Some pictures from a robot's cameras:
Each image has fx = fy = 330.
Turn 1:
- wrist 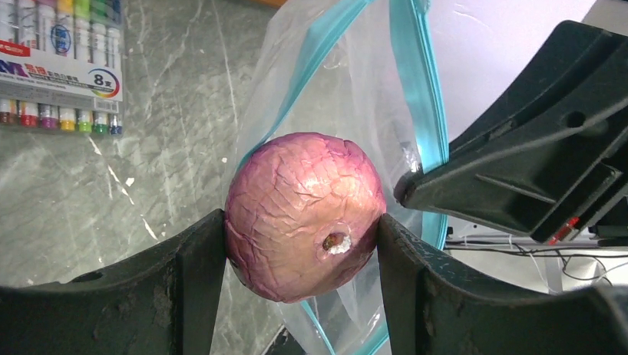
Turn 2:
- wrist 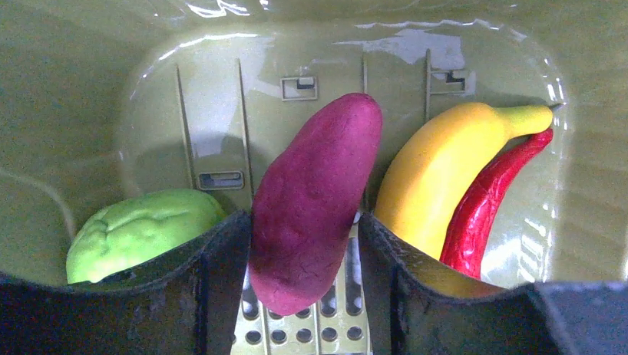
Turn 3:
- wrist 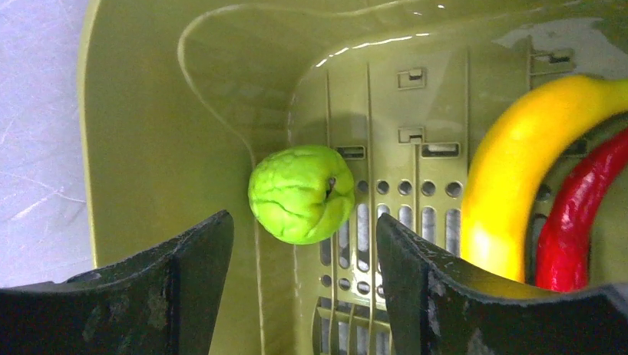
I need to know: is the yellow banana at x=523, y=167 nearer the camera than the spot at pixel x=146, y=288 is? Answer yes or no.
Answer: No.
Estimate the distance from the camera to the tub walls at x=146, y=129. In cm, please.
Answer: 17.2 centimetres.
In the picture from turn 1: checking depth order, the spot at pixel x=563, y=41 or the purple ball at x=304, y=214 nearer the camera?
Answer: The purple ball at x=304, y=214.
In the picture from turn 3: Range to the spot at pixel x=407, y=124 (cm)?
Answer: 22.1 centimetres.
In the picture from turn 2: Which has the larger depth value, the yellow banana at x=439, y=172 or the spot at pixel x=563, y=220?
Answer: The spot at pixel x=563, y=220.
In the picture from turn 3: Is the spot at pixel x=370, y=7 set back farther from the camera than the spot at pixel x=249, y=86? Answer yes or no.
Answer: No.
